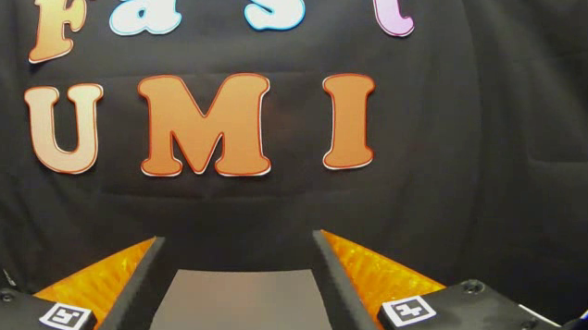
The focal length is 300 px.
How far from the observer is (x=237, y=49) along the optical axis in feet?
2.54

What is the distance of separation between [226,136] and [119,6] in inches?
23.48

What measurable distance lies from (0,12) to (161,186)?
40.35 inches

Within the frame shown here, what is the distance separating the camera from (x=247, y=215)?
2.865 feet

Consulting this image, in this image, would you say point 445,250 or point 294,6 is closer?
point 294,6

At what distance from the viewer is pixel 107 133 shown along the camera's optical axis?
0.74 metres

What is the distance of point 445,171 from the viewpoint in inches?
38.47

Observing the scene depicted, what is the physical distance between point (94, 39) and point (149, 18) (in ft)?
0.65

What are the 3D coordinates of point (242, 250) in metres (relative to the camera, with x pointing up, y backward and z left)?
(-0.311, -0.894, 0.149)

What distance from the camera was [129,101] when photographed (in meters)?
0.74

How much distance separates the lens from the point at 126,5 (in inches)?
27.03

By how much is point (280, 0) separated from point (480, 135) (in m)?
0.92

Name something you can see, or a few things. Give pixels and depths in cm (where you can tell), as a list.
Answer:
- black cloth (472, 143): 98.6 cm
- small square black-and-white marker (66, 317)
- washer (242, 329)

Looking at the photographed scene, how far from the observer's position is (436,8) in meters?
0.89

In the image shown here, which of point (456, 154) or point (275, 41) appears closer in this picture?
point (275, 41)

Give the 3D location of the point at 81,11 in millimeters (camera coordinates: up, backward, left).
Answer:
(550, -654, 682)

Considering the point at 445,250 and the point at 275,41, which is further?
the point at 445,250

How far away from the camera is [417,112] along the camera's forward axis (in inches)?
36.20
